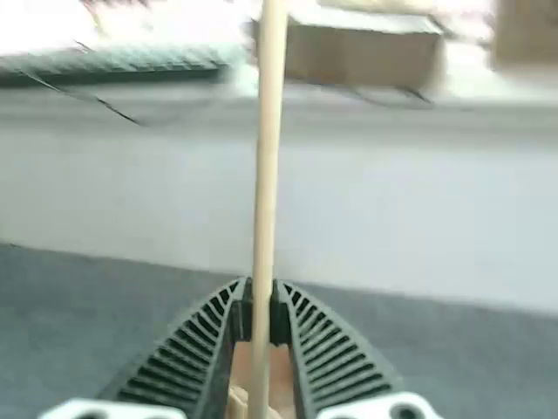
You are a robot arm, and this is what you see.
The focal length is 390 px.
Q1. the depth at the surface at (508,359)?
A1. 41.2 centimetres

Q2. the depth at the surface at (23,176)?
A2. 62.2 centimetres

Q3. the depth at the surface at (119,283)?
A3. 57.3 centimetres

